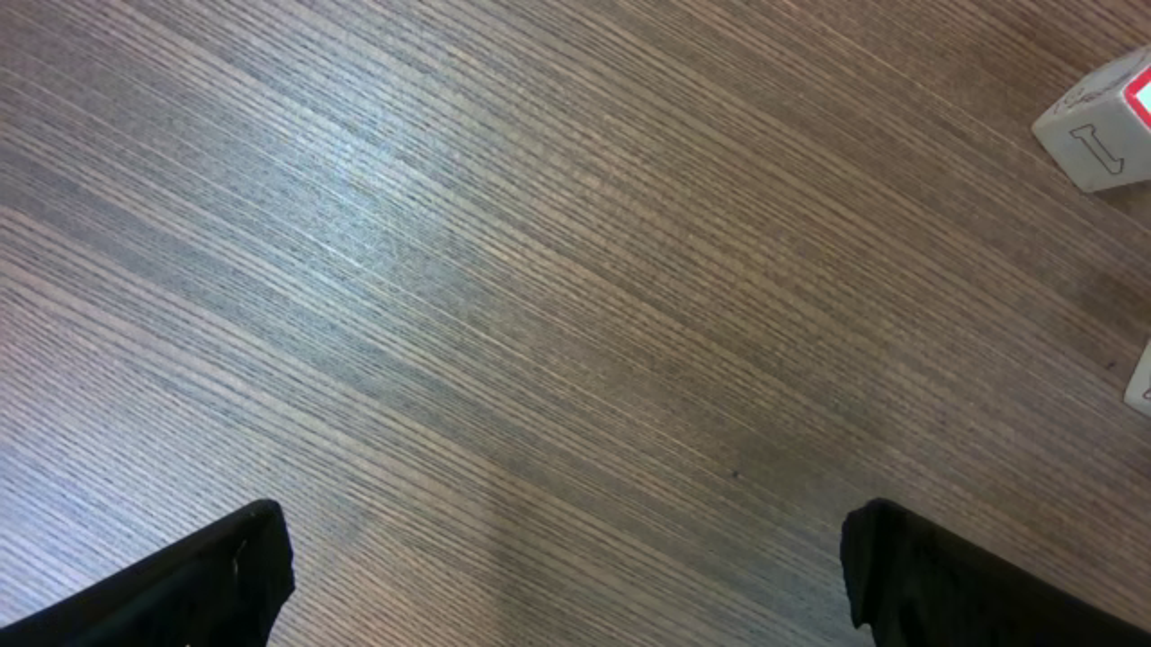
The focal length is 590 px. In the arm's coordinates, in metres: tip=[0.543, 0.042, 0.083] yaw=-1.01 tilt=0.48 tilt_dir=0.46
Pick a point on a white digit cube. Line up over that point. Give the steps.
White digit cube: at (1092, 132)
Going straight down, the gripper lands at: (559, 434)
Error right in the picture ~ 0.161 m
Error up in the picture ~ 0.096 m
Picture right, in the arm's axes = (cos(yaw), sin(yaw)) = (cos(-1.01), sin(-1.01)) = (0.532, -0.847)
Picture up, in the arm's axes = (-sin(yaw), cos(yaw)) = (0.847, 0.532)
Move = error right * picture right + error up * picture up = 0.161 * (0.532, -0.847) + 0.096 * (0.847, 0.532) = (0.167, -0.085) m
Target = tip + move = (0.543, 0.042) + (0.167, -0.085) = (0.710, -0.043) m
Length of the move = sqrt(0.167**2 + (-0.085)**2) = 0.187 m
Lined up before moving (within 0.02 m)? 0.187 >= 0.02, so no
